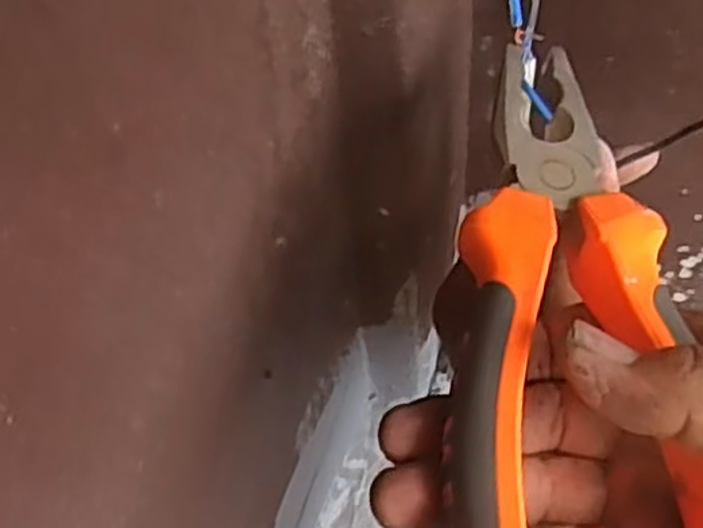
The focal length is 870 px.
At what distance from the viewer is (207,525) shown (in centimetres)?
30.9

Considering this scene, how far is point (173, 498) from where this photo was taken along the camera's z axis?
0.896ft

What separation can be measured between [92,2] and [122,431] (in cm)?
11.0

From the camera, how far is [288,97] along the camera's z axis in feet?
0.934

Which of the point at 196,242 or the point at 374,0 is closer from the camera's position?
the point at 196,242

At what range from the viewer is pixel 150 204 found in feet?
0.719

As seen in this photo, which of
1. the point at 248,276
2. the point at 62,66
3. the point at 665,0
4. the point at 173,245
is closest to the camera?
the point at 62,66

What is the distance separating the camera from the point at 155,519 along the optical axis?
0.870 ft

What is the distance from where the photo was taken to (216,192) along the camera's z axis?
0.827 ft

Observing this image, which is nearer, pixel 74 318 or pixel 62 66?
pixel 62 66

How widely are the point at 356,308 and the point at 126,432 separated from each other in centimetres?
19.3

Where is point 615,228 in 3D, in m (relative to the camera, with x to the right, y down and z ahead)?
(0.076, -0.010, 0.249)

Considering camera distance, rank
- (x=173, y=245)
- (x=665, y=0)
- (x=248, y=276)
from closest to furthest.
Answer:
(x=173, y=245)
(x=248, y=276)
(x=665, y=0)

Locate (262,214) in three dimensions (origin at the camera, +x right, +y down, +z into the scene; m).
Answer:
(-0.029, -0.016, 0.286)

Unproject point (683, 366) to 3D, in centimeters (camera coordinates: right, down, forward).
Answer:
(8.0, 2.5, 20.8)

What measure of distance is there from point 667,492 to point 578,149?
0.107m

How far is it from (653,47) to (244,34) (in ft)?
0.571

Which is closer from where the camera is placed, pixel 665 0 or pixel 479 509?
pixel 479 509

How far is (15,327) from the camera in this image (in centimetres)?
17.9

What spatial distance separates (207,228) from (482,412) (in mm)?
93

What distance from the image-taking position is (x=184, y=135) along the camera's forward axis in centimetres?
22.8

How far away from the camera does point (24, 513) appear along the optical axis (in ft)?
0.646

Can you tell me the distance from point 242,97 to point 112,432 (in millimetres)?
101
